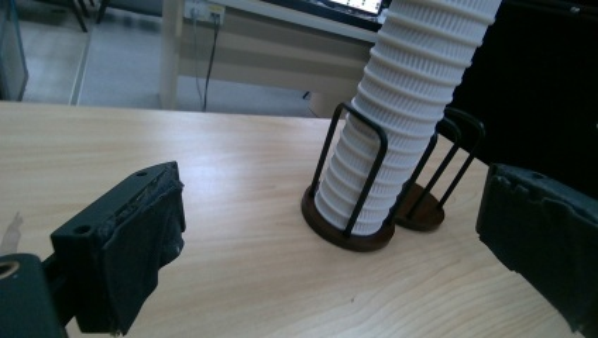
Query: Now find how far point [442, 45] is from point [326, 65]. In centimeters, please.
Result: 165.3 cm.
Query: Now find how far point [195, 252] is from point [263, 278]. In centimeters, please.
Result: 6.0 cm.
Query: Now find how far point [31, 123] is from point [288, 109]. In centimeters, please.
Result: 214.3 cm.
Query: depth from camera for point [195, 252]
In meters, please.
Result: 0.252 m.
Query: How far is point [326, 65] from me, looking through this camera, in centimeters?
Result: 178.6 cm.
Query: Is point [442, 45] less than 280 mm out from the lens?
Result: Yes.
